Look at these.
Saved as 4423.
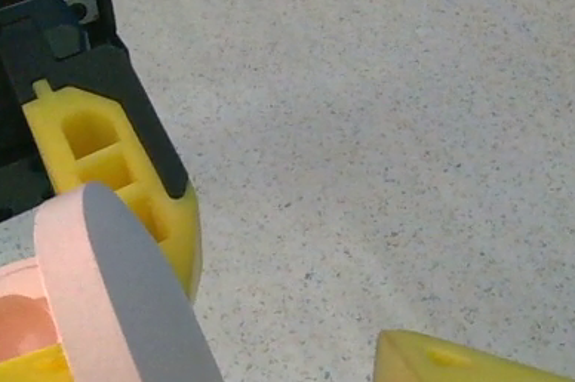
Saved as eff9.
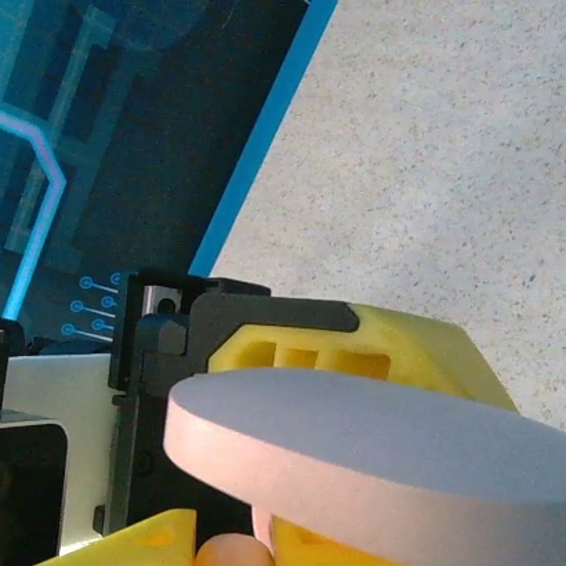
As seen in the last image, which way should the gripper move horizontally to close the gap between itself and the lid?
right

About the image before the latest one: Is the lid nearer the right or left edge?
left

